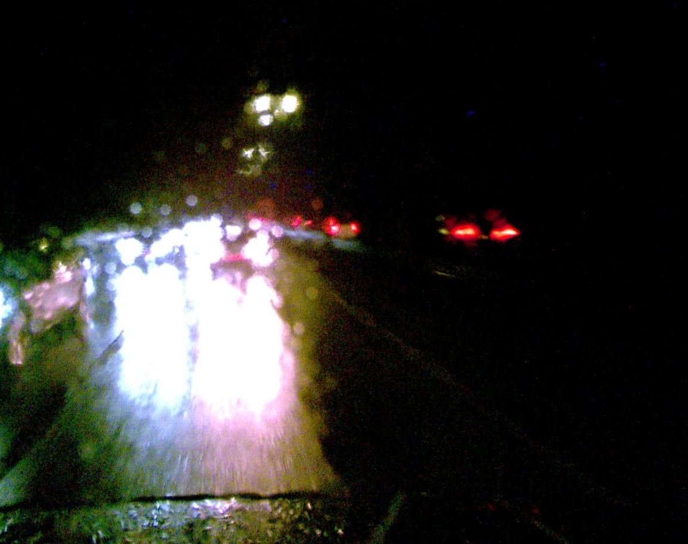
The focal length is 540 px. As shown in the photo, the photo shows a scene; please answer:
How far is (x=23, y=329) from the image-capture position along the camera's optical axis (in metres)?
5.48

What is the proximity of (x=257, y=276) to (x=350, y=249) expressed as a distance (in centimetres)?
286

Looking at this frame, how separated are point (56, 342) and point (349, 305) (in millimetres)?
5159

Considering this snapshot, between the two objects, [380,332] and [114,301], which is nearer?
[380,332]

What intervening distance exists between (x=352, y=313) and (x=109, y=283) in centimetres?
805

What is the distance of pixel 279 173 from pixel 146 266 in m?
22.9

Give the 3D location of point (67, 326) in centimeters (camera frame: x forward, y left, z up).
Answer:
(783, 426, -89)

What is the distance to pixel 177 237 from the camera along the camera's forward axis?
68.1 ft

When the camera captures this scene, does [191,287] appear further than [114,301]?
Yes

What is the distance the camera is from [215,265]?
593 inches

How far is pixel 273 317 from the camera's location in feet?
29.6

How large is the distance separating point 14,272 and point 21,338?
0.98 m

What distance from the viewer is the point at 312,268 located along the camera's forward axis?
16541mm

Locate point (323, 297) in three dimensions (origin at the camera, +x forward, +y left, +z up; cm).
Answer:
(1120, 42, -51)

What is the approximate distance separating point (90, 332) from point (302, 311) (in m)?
3.60

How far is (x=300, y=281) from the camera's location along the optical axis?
13.7 meters

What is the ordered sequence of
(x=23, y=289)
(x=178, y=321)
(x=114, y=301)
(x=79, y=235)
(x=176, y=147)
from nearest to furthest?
(x=23, y=289) < (x=178, y=321) < (x=114, y=301) < (x=79, y=235) < (x=176, y=147)

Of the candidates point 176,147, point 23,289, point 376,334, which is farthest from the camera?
point 176,147

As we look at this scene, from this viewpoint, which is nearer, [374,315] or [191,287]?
[374,315]

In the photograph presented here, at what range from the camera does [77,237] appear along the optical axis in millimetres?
45209

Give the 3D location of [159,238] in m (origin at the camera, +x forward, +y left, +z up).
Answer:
(19.20, 6.77, 1.20)

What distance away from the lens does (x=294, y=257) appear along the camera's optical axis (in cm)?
2111

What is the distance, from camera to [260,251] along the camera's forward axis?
16216 millimetres
